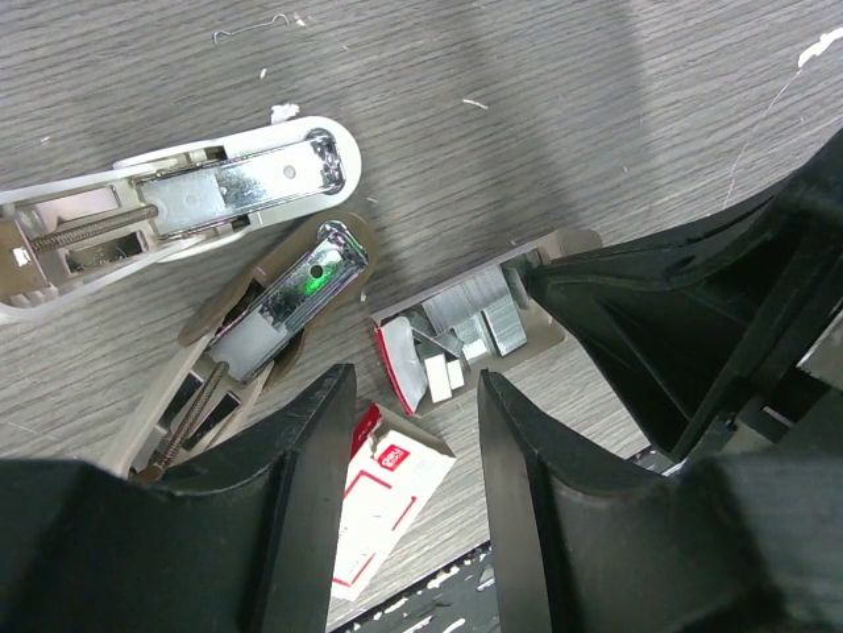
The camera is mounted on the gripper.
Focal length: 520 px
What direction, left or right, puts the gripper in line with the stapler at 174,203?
From what I can see, left.
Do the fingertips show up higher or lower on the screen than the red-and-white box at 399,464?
In the 2D image, the fingertips appear higher than the red-and-white box at 399,464.
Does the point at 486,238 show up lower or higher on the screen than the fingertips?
The point at 486,238 is higher in the photo.
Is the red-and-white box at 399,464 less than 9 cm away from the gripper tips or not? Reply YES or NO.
YES
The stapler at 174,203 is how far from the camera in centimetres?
It's 13.4 cm away.
